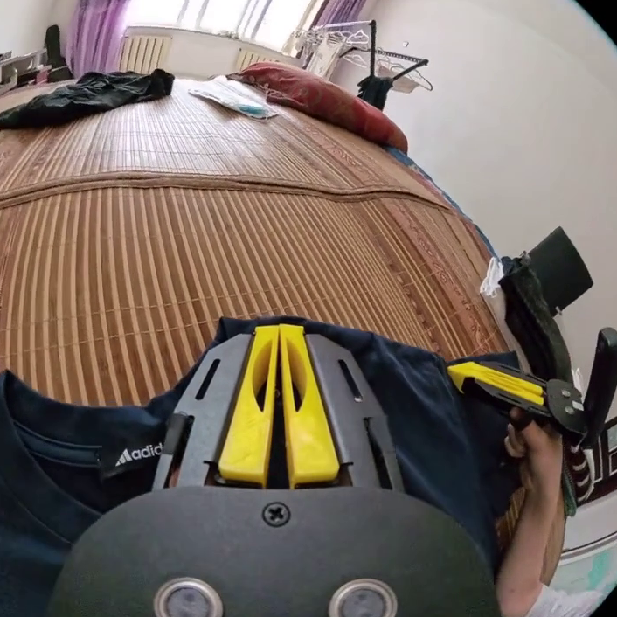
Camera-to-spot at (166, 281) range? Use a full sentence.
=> The z-distance from the camera to the spot at (166, 281) is 18.3 centimeters.
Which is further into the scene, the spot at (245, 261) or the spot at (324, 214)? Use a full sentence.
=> Of the pair the spot at (245, 261) and the spot at (324, 214), the one farther out is the spot at (324, 214).
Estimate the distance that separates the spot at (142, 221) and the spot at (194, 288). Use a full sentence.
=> The spot at (194, 288) lies at a distance from the spot at (142, 221) of about 9.9 centimeters.
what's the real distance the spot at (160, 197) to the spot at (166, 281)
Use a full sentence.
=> The straight-line distance between the spot at (160, 197) and the spot at (166, 281) is 12.4 centimeters.
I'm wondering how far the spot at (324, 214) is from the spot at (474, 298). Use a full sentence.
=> Between the spot at (474, 298) and the spot at (324, 214), the distance is 33.7 centimeters.
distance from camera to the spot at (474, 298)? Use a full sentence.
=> Judging by eye, the spot at (474, 298) is 43.7 centimeters from the camera.
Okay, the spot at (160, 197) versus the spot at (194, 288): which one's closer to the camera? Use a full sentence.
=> From the camera's viewpoint, the closer of the spot at (160, 197) and the spot at (194, 288) is the spot at (194, 288).
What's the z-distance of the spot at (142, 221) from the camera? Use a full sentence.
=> The spot at (142, 221) is at a depth of 20.2 centimeters.
